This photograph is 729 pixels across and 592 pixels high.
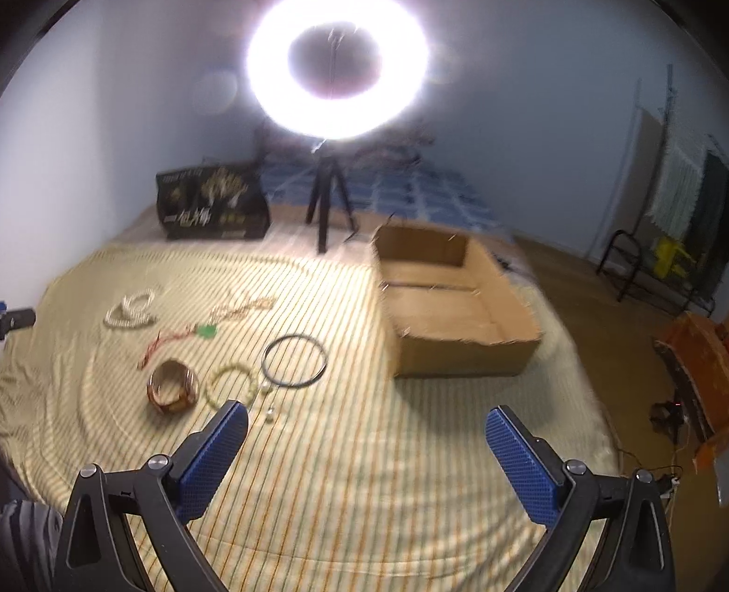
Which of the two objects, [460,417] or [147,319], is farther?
[147,319]

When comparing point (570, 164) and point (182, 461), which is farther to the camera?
point (570, 164)

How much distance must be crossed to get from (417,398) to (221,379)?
0.662ft

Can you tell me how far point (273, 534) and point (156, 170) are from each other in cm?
88.2

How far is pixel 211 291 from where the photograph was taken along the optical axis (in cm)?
37.5

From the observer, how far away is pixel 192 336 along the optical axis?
0.983 ft

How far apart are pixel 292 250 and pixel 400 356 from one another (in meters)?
0.308

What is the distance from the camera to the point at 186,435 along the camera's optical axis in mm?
204

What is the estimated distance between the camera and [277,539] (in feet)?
0.488

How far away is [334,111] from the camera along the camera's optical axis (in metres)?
0.398

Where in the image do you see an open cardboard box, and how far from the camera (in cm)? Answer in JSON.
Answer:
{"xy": [451, 303], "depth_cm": 39.6}

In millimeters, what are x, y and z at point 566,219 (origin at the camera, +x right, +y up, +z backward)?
(1395, 566, -1592)

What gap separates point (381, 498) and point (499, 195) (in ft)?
6.081

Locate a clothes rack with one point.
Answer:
[680, 205]

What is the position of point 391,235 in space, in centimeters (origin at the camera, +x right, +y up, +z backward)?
(4.3, 9.9, -46.0)

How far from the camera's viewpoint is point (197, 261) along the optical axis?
1.405ft

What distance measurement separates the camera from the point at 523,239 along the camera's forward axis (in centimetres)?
170.6

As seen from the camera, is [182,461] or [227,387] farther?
[227,387]

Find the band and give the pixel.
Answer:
(172, 387)

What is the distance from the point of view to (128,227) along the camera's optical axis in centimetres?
53.9
